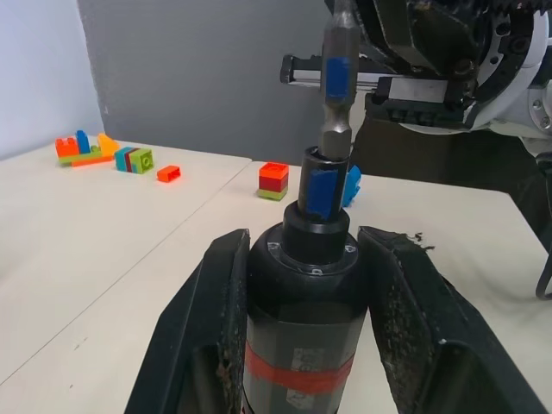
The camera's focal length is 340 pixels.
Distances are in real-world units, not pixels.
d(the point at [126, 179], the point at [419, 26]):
51 centimeters
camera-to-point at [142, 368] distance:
6 centimeters
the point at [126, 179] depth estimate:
52 centimeters
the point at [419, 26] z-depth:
8 centimeters
